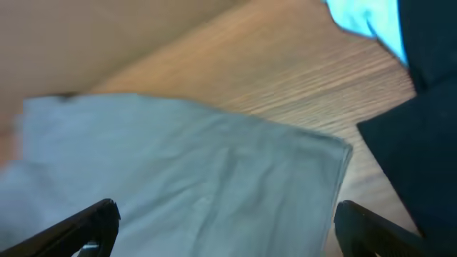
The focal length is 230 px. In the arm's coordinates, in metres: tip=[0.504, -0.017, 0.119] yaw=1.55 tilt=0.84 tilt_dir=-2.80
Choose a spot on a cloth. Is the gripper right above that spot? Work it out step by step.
Cloth: pixel (221, 179)
Where the gripper would land: (281, 211)
Gap right in the picture ≈ -0.060 m
Gap up in the picture ≈ 0.032 m
Picture right, in the arm's axes = (cos(yaw), sin(yaw)) = (cos(1.55), sin(1.55)) = (0.021, 1.000)
Picture up, in the arm's axes = (-sin(yaw), cos(yaw)) = (-1.000, 0.021)
Move = gap right × picture right + gap up × picture up = -0.060 × (0.021, 1.000) + 0.032 × (-1.000, 0.021) = (-0.033, -0.059) m
Target = tip + move = (0.504, -0.017) + (-0.033, -0.059) = (0.471, -0.076) m
Length of the move = √((-0.033)² + (-0.059)²) = 0.068 m
Lined up (within 0.02 m)? 0.068 ≥ 0.02, so no
